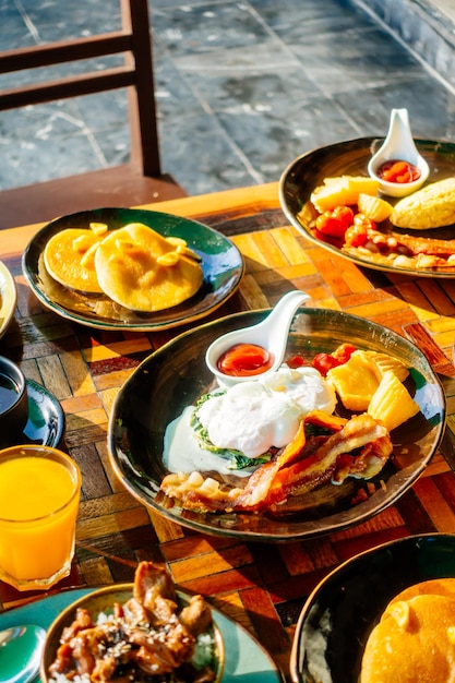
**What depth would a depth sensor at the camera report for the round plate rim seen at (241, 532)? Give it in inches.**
about 39.6 in

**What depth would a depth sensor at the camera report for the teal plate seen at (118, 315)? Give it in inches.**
about 48.9 in

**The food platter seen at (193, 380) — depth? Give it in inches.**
about 46.0 in

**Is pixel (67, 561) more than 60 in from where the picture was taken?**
no

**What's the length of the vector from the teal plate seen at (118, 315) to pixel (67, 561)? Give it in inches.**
about 11.6 in

